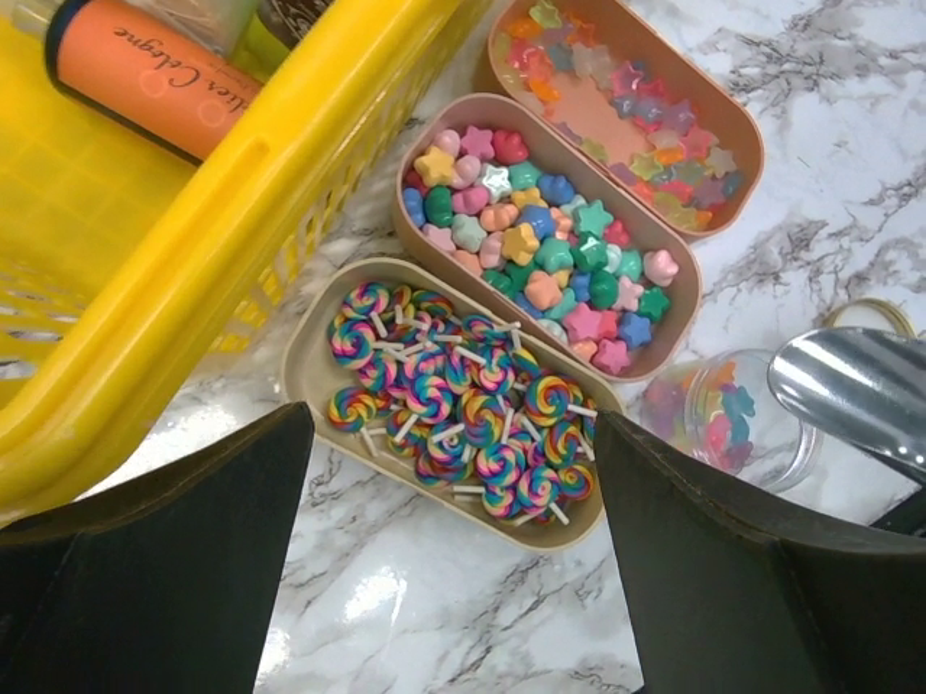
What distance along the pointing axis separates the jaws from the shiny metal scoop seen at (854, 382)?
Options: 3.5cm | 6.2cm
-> 6.2cm
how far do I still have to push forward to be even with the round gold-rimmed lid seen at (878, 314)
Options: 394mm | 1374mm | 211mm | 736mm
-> 211mm
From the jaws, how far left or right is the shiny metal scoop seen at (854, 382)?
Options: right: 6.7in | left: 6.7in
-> right: 6.7in
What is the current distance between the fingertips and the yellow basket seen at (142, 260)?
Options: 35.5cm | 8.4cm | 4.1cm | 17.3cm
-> 8.4cm
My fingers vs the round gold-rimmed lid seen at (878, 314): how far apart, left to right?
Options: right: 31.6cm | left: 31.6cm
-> right: 31.6cm
